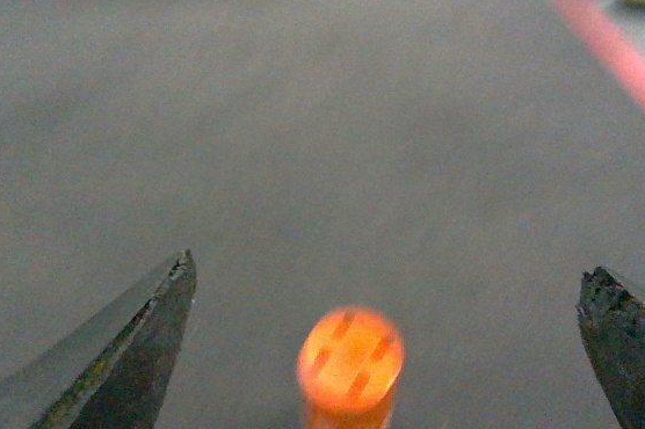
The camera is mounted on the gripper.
What's the approach distance from the fingertips to the orange cap located at (349, 364)? A rough figure will do. Answer: Approximately 5 centimeters
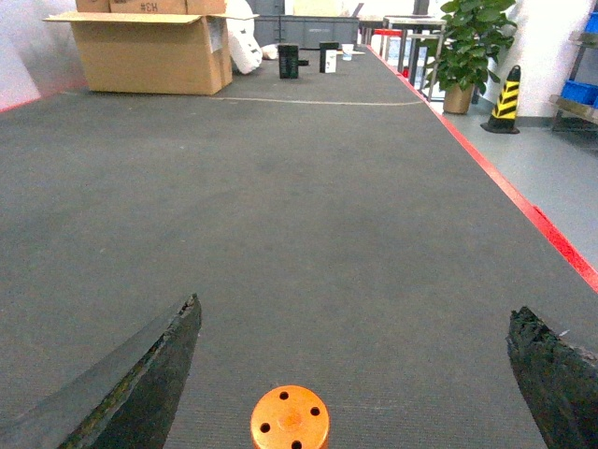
What's the approach distance from the fingertips to the orange cap? A rough figure will do. Answer: Approximately 6 centimeters
